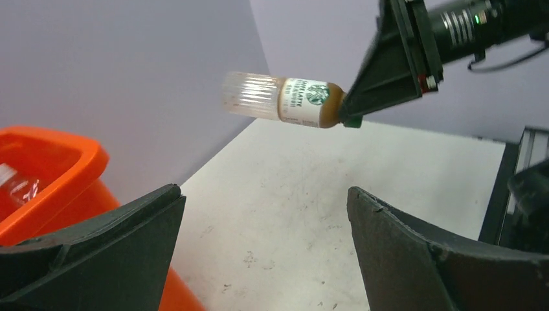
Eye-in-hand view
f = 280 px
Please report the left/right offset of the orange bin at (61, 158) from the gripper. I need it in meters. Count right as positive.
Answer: -0.26
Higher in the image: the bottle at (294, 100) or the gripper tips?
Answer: the bottle at (294, 100)
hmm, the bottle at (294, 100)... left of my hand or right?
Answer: right
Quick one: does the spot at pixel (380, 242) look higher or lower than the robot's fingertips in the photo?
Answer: lower
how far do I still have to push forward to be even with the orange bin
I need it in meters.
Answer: 0.13
